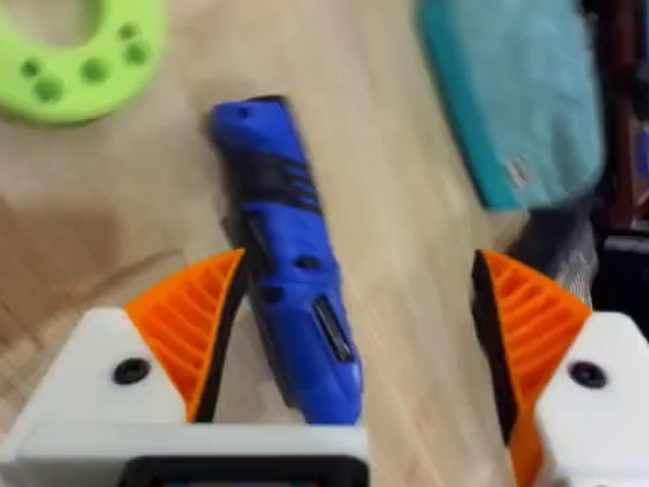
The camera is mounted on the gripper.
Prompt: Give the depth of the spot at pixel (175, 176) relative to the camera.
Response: The depth is 24.8 centimeters.

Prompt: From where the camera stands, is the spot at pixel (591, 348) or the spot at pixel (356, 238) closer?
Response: The spot at pixel (591, 348) is closer to the camera.

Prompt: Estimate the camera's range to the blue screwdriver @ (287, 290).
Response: It's roughly 25.9 centimeters from the lens.

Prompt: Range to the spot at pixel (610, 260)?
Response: The depth is 212.6 centimeters.

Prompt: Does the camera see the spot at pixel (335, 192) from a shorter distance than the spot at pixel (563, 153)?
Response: Yes

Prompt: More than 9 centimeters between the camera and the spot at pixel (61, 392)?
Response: Yes

